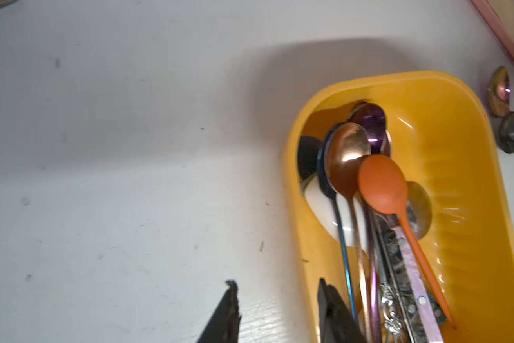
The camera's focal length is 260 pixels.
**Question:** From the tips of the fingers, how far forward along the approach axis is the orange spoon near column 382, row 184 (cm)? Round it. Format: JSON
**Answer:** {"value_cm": 11}

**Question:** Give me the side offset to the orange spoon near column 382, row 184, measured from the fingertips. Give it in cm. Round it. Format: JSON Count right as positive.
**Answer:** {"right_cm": 8}

